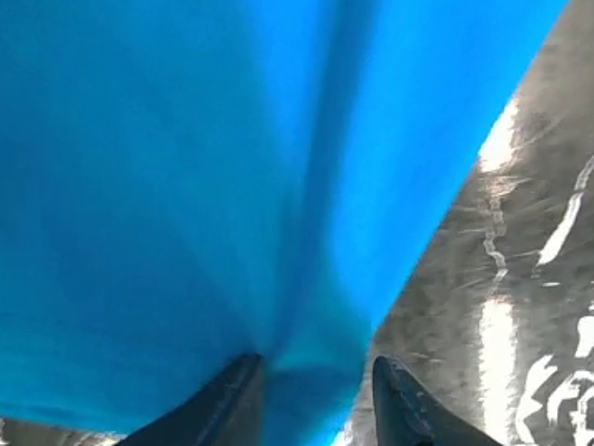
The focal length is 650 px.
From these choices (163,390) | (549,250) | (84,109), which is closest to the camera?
(84,109)

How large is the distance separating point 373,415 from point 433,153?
75 millimetres

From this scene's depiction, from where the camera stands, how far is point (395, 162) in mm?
131

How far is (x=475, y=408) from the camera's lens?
0.590 ft

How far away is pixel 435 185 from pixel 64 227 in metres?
0.074

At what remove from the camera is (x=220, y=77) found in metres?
0.116

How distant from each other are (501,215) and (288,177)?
0.058 m

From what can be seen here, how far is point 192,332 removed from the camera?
133 millimetres

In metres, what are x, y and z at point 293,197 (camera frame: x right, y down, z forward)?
(-0.001, -0.005, 0.129)

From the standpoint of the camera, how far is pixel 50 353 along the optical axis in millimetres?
126

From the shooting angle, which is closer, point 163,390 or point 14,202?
point 14,202

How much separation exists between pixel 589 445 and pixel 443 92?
0.460 ft

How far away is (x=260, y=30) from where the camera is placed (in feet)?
0.378

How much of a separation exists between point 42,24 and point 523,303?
0.421ft

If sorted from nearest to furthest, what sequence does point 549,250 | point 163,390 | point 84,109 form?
point 84,109 → point 163,390 → point 549,250

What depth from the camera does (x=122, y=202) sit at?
11.9 centimetres

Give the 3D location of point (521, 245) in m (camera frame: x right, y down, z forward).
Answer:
(0.056, 0.006, 0.160)

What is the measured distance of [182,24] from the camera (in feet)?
0.364

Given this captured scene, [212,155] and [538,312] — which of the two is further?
[538,312]

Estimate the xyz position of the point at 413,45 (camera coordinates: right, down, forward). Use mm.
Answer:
(22, -32, 123)

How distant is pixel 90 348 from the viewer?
128 millimetres

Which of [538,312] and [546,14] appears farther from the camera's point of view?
[538,312]

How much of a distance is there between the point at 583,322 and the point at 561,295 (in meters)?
0.014
